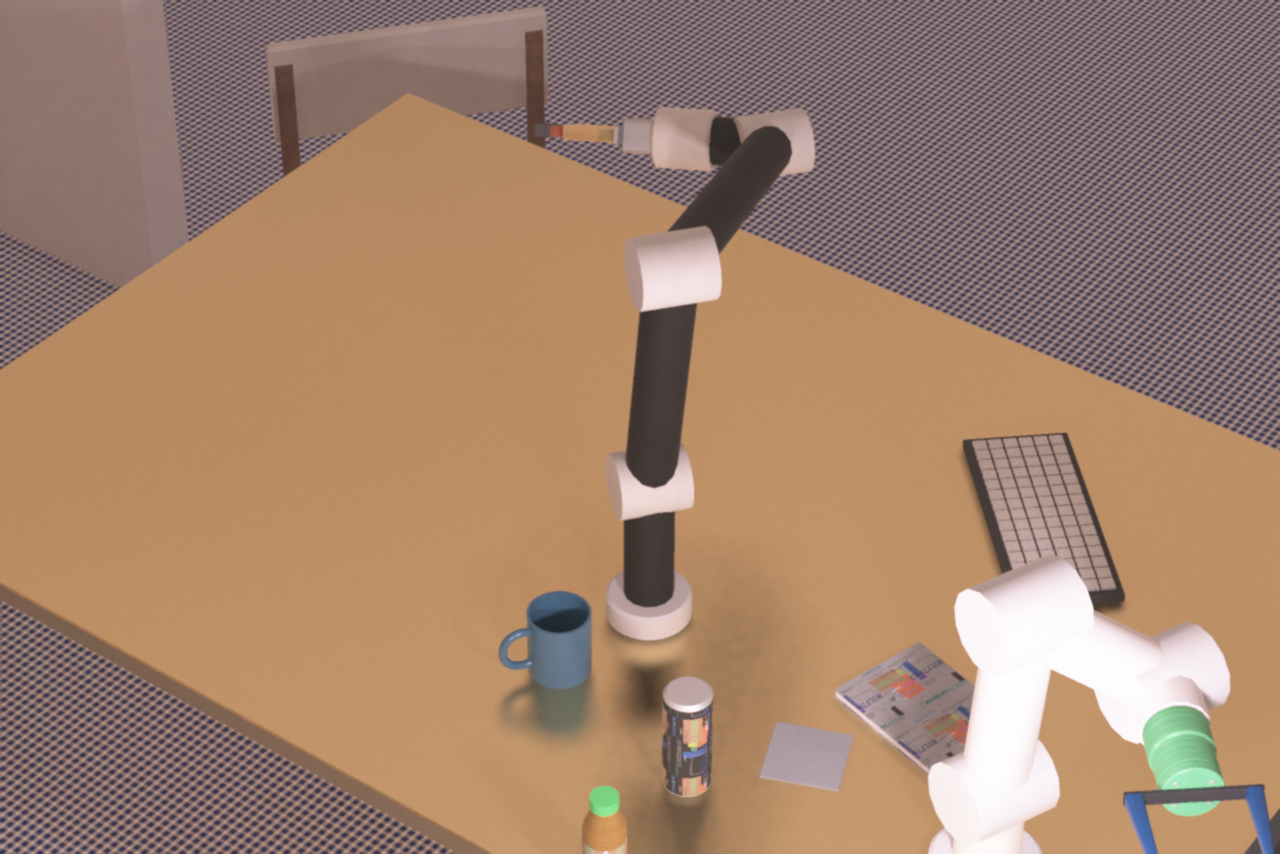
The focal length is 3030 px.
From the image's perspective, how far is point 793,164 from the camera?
3.55m

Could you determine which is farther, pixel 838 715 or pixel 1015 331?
pixel 1015 331

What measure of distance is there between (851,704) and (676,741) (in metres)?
0.25

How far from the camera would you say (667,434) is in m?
3.25

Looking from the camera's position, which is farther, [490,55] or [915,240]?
[915,240]

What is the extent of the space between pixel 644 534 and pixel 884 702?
12.73 inches

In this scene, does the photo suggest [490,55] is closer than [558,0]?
Yes

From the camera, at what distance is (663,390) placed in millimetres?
3182

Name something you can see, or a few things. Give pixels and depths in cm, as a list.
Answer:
- bottle (604, 824): 305.6 cm
- can (687, 736): 318.4 cm

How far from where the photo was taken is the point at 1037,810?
305.7 centimetres

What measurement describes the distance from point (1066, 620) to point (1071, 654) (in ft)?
0.14

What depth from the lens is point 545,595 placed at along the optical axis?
11.080ft

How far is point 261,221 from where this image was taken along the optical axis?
4089 mm

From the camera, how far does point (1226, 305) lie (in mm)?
5396

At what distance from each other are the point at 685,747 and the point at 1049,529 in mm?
611

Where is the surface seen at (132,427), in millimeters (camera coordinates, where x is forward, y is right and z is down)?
(3740, -626, 1)

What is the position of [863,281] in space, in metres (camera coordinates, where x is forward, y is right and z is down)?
(3.985, 0.294, -0.191)

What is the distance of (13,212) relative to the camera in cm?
550.5
